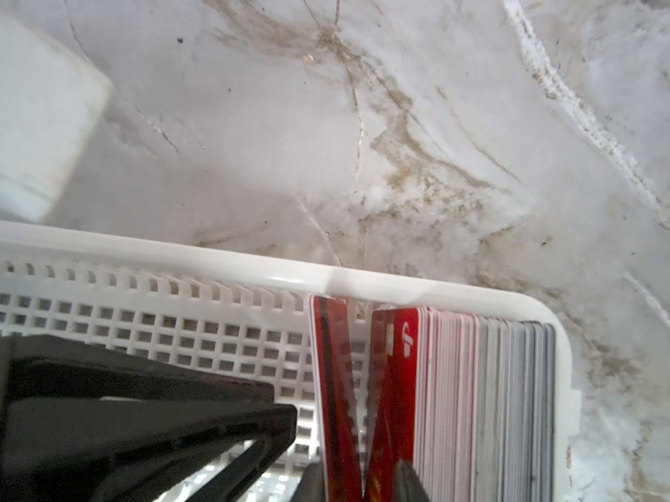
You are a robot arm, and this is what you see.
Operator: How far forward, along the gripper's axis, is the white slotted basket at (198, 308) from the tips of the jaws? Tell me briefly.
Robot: Approximately 7.0 cm.
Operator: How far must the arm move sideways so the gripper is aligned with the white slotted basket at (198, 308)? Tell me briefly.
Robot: From here, 7.6 cm left.
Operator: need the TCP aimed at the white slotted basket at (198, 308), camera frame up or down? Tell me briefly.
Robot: Up, as the camera sees it.
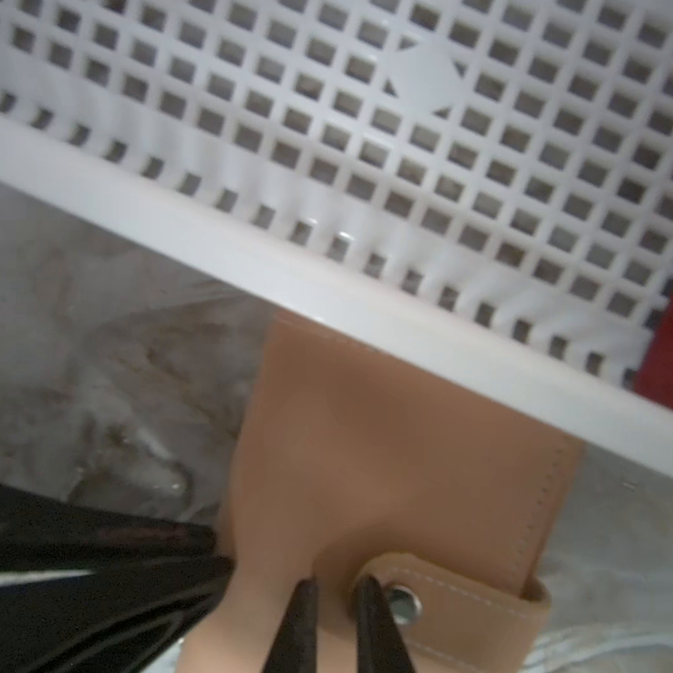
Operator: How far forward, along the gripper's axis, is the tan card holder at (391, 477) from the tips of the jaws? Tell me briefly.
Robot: Approximately 1.4 cm.
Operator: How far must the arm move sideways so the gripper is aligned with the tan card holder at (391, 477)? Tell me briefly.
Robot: From here, 1.2 cm right.
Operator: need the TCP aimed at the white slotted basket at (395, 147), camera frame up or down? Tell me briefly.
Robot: Up, as the camera sees it.
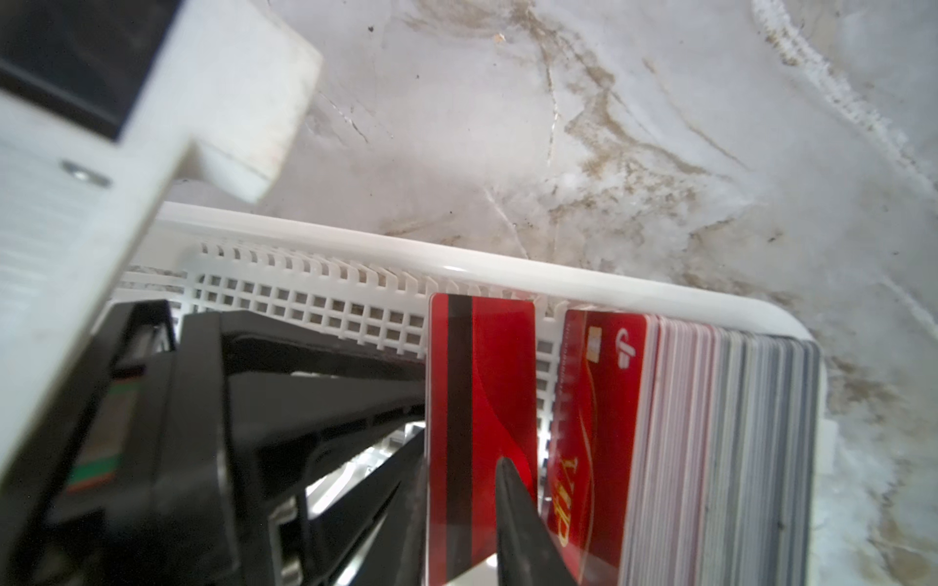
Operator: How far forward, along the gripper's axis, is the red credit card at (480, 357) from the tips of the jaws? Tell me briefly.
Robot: Approximately 1.6 cm.
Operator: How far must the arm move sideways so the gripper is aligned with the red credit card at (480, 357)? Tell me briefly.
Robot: From here, 0.5 cm right.
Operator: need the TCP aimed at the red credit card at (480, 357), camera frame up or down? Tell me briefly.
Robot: Up, as the camera sees it.
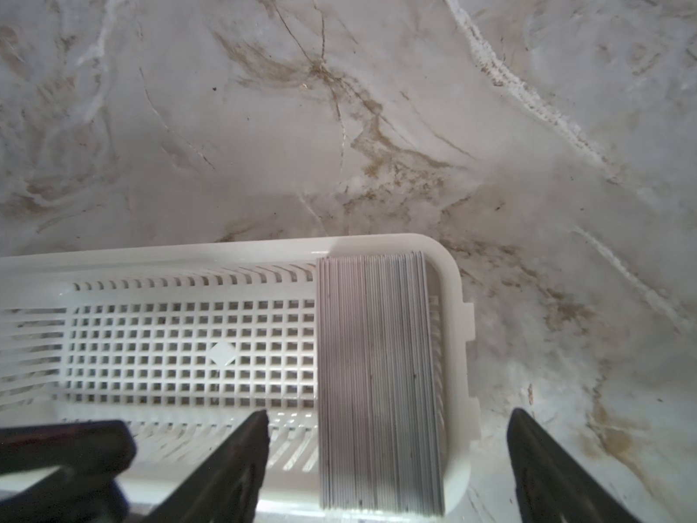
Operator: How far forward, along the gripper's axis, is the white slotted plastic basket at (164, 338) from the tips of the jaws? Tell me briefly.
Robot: Approximately 7.7 cm.
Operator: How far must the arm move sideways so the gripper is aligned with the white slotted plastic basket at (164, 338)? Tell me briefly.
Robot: From here, 13.9 cm left.
